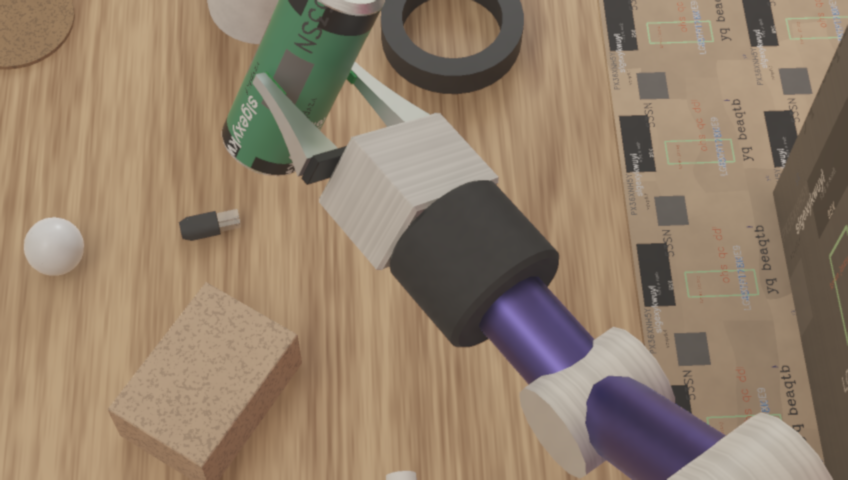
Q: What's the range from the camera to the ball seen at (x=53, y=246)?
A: Around 0.956 metres.
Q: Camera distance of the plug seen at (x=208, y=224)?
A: Around 0.993 metres.
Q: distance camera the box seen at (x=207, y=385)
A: Around 0.899 metres.
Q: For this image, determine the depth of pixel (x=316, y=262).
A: Around 0.995 metres.
